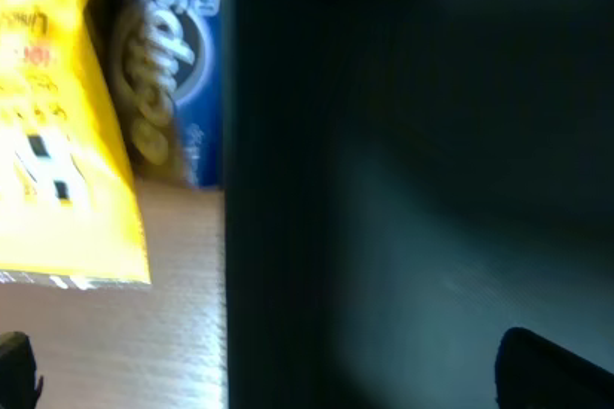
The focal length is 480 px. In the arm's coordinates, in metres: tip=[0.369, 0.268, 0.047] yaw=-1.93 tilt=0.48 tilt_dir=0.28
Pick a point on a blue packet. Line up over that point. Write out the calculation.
Blue packet: at (165, 66)
Where the gripper would land: (312, 299)
Gap right in the image ≈ -0.037 m
Gap up in the image ≈ 0.068 m
Image right, in the arm's axes = (cos(yaw), sin(yaw)) = (cos(-1.93), sin(-1.93)) = (-0.352, -0.936)
Image up, in the arm's axes = (-sin(yaw), cos(yaw)) = (0.936, -0.352)
Move = gap right * image right + gap up * image up = -0.037 * (-0.352, -0.936) + 0.068 * (0.936, -0.352) = (0.077, 0.011) m
Target = tip + move = (0.369, 0.268) + (0.077, 0.011) = (0.446, 0.279) m
Distance to move = sqrt(0.077^2 + 0.011^2) = 0.078 m
Already lined up (within 0.02 m)? 0.078 >= 0.02, so no
